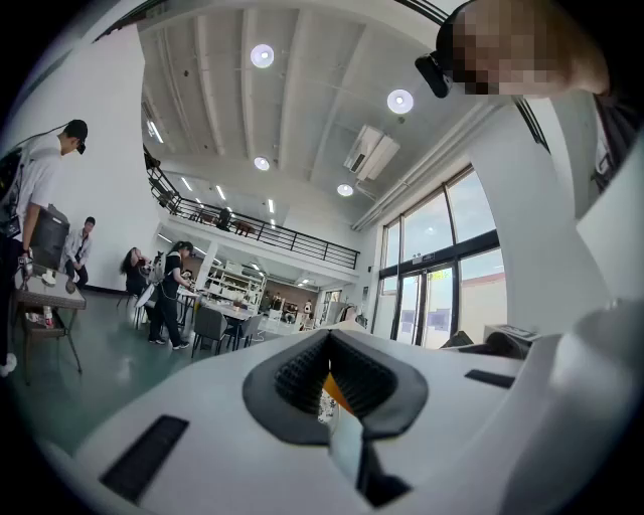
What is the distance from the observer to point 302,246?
506.3 centimetres

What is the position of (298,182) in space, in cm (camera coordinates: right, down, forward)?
(-91.5, -272.8, 521.9)

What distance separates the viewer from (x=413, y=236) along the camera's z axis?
11.893 feet

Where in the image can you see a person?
(166, 297)

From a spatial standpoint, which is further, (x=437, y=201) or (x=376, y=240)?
(x=376, y=240)

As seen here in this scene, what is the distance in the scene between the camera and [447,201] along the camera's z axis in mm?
2669

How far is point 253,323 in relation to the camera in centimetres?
223.0

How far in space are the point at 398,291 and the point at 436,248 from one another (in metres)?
1.364

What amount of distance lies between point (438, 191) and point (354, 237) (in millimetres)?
3232

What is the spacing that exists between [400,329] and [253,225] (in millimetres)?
5397

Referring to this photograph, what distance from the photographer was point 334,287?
5944mm

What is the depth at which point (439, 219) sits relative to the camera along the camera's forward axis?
2906mm

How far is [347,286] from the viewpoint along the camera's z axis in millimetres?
5599

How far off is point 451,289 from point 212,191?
753.9 cm

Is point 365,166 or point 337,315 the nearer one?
point 365,166

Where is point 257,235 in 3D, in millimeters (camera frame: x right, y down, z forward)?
(-2222, -698, 4840)

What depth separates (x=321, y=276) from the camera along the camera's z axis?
18.077ft

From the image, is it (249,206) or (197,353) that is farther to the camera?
(249,206)
